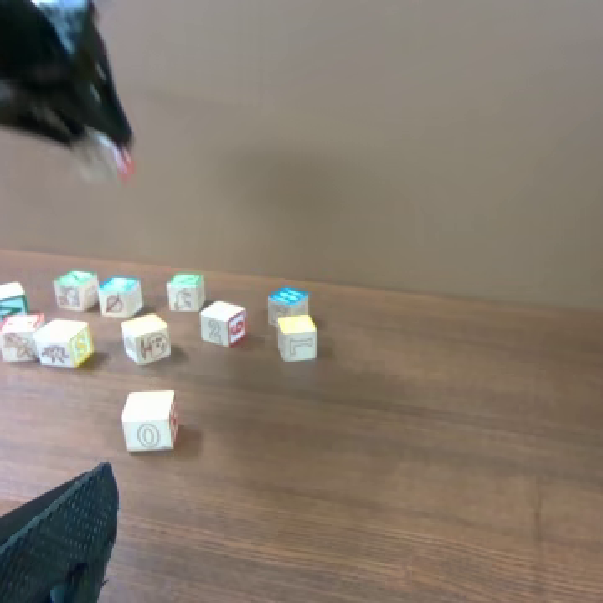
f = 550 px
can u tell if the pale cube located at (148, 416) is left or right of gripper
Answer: left
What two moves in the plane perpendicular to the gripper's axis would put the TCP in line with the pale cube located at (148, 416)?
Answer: 0.155 metres left, 0.148 metres down
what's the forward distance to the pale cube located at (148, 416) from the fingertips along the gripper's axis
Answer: ~0.221 metres
